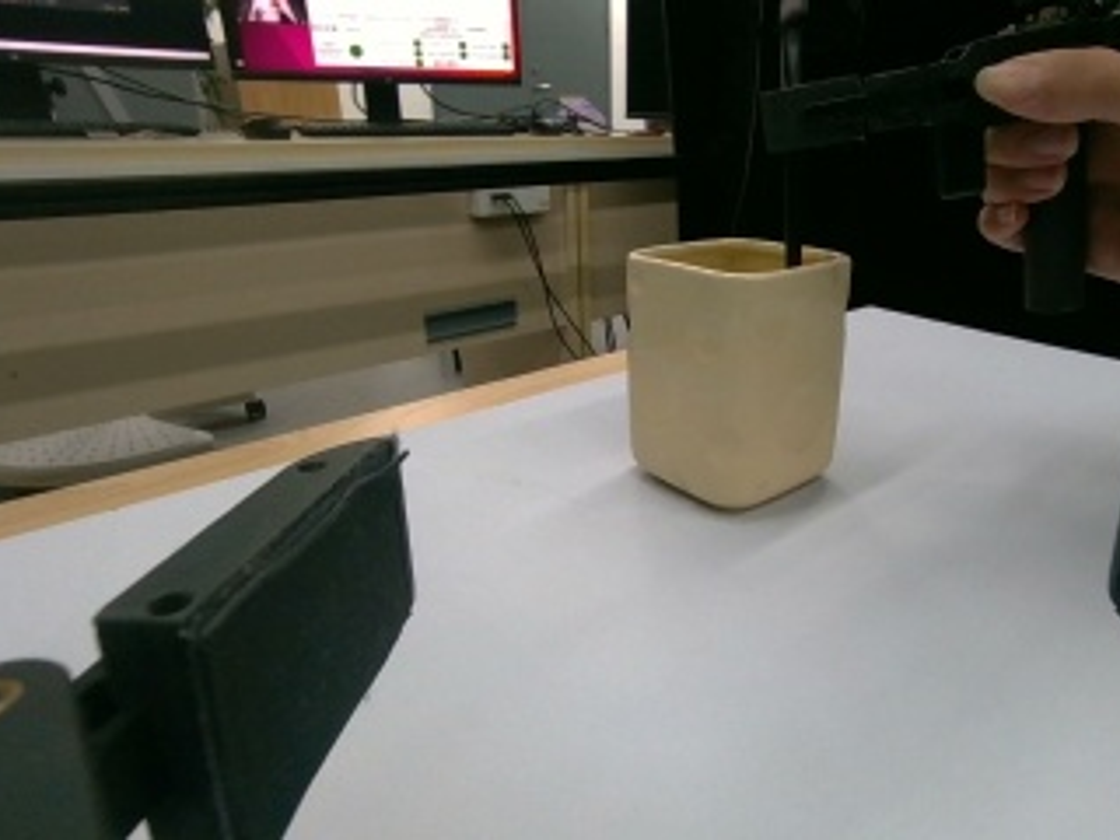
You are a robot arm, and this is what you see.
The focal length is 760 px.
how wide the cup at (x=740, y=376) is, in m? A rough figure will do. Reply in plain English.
The span of the cup at (x=740, y=376) from edge to edge is 0.10 meters.
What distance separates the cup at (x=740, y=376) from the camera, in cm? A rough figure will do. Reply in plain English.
From the lens, the cup at (x=740, y=376) is about 31 centimeters away.
